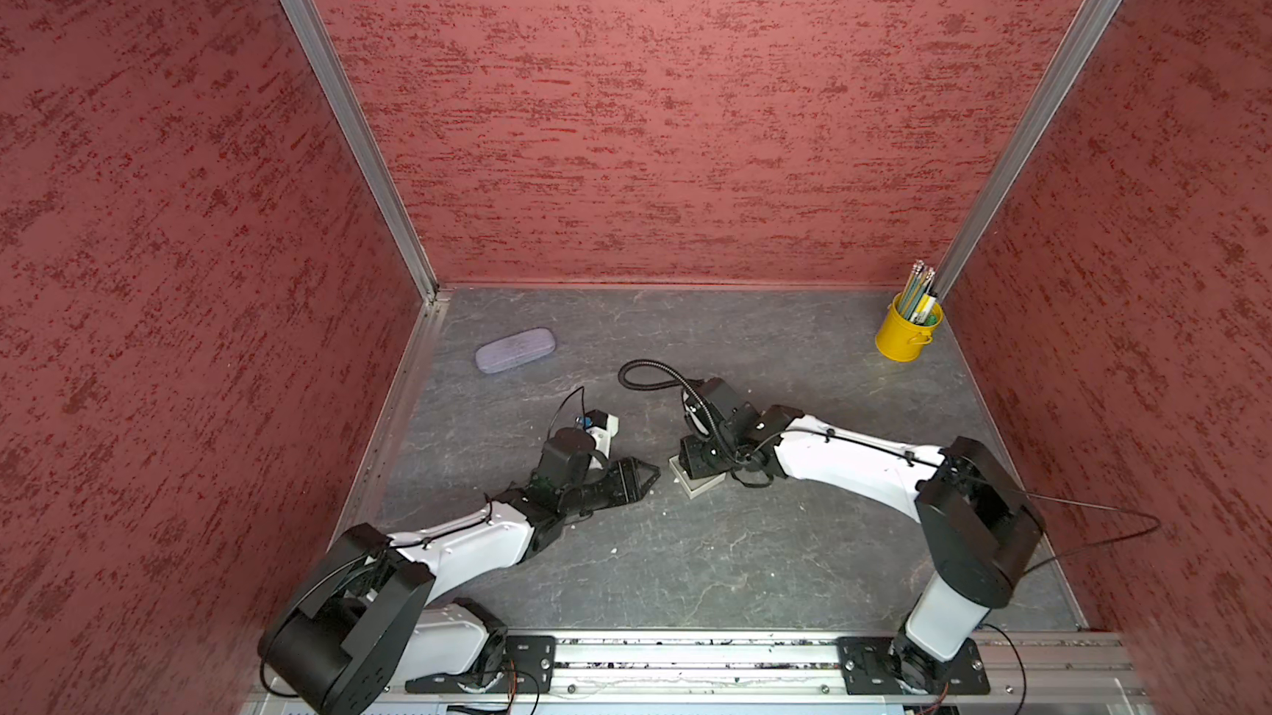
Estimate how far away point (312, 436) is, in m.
0.863
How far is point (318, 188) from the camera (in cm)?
87.2
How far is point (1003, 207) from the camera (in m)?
1.051
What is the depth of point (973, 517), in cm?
46.6
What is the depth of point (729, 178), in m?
1.034
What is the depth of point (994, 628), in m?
0.672
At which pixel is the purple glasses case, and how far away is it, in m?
(511, 350), 1.078 m
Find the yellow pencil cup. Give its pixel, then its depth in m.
(896, 338), 1.055 m
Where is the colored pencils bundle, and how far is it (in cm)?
(917, 305), 105.2 cm
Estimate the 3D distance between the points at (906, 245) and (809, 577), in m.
0.743
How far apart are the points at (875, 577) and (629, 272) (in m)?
0.787
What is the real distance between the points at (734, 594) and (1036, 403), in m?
0.636
